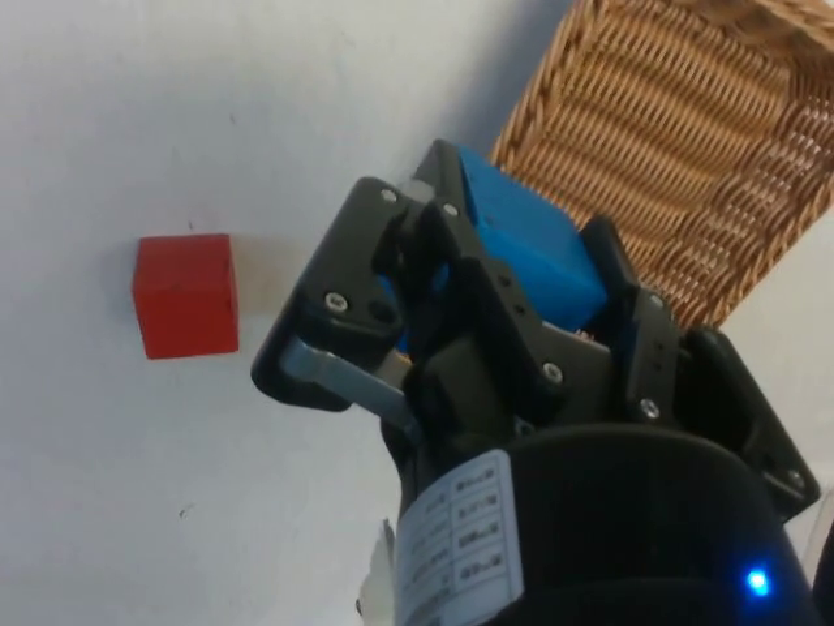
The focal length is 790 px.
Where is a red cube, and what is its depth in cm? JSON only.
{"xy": [184, 279], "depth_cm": 41.6}
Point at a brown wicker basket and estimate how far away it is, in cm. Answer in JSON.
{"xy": [675, 118], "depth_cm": 43.8}
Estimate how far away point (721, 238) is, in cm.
47.1
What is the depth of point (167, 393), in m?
0.517
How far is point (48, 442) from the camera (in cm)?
52.6
